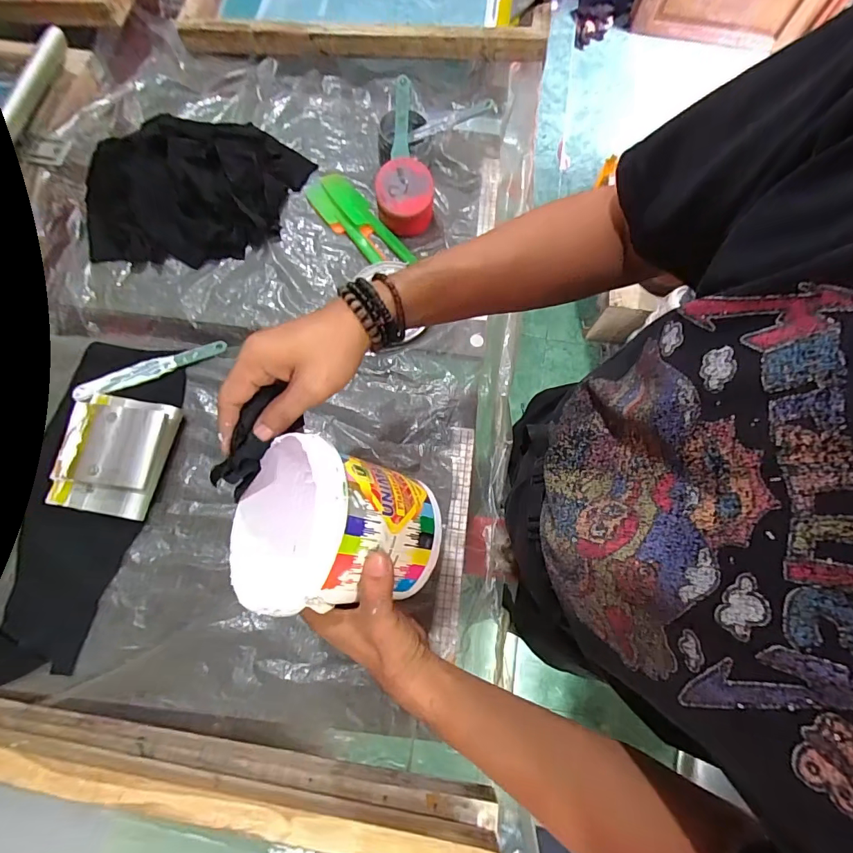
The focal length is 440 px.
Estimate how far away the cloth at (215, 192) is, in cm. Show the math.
Opposite edges: (89, 163), (318, 169)
True span ~ 36.8 cm
Apparent span = sqrt((318 - 89)**2 + (169 - 163)**2) = 229 px
Distance from the camera = focal length * true span / apparent span = 440 * 36.8 / 229 = 70.7 cm
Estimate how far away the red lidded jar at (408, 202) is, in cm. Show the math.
Opposite edges: (404, 156), (404, 238)
True span ~ 13.0 cm
Apparent span = 238 - 156 = 82 px
Distance from the camera = focal length * true span / apparent span = 440 * 13.0 / 82 = 69.8 cm
